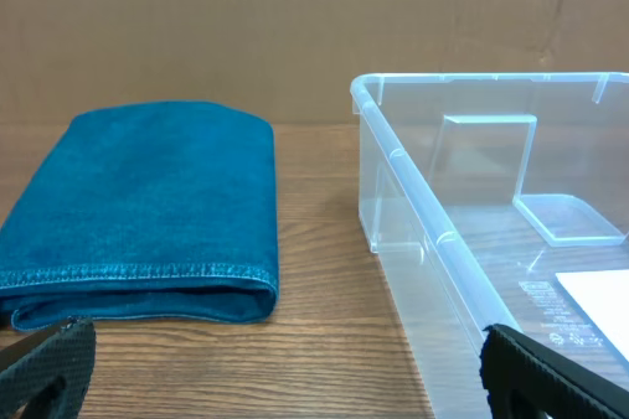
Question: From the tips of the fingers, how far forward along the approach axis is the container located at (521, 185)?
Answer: approximately 312 millimetres

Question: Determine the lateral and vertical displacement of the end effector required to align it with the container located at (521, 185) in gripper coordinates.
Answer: right by 245 millimetres, then down by 101 millimetres

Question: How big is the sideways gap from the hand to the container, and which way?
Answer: right by 245 millimetres

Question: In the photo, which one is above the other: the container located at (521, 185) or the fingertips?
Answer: the container located at (521, 185)

